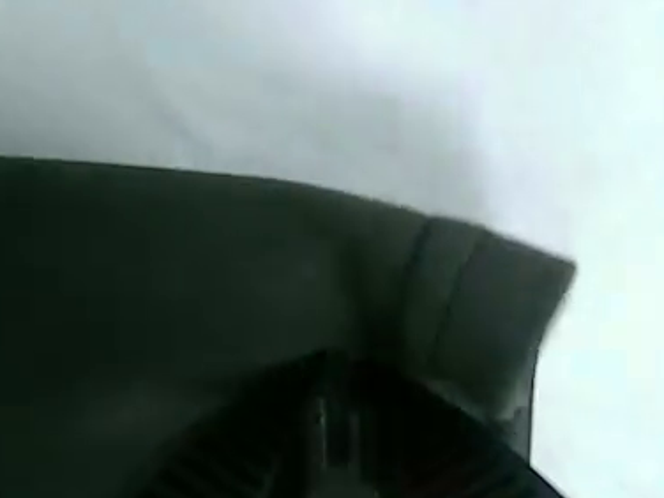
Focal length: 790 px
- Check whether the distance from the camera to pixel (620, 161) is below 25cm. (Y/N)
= Y.
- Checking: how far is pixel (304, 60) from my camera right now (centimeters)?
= 11.5
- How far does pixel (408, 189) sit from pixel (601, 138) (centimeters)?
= 2.9
